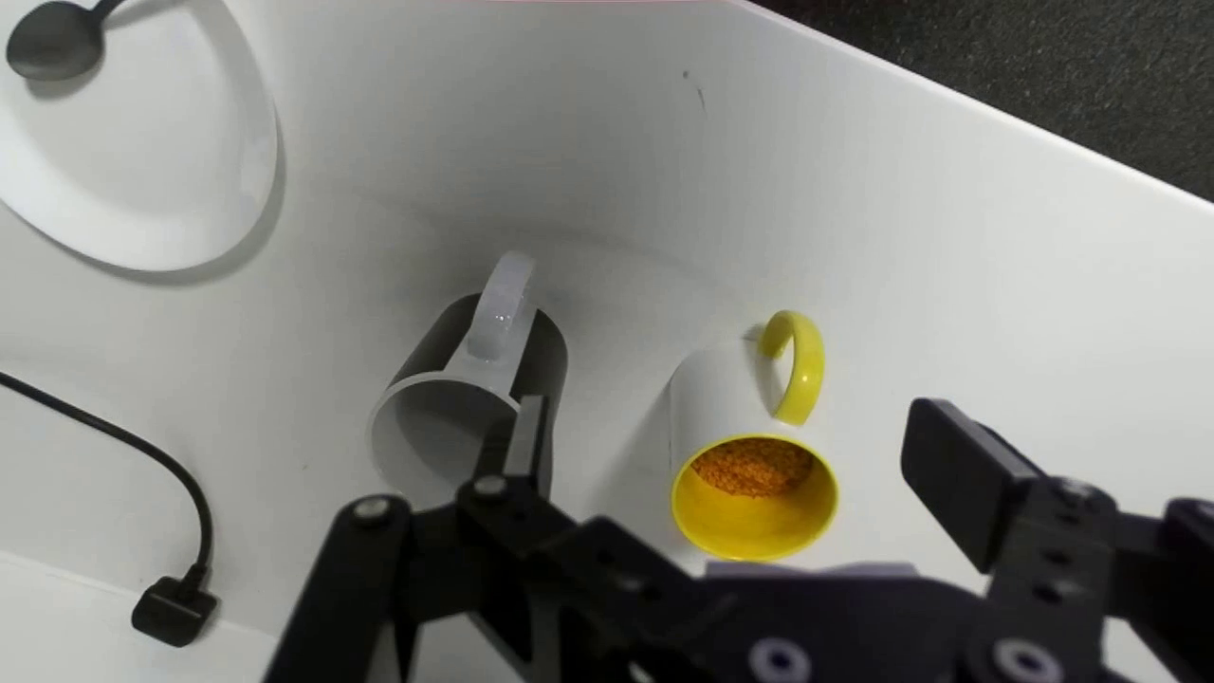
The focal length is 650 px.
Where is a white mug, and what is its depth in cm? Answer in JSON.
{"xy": [490, 357], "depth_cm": 30.7}
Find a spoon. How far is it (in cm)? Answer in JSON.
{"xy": [57, 46], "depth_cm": 32.2}
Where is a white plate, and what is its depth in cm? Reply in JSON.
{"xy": [140, 143], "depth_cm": 35.3}
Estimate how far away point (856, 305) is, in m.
0.36
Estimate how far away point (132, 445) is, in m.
0.44
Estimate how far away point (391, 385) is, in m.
0.30
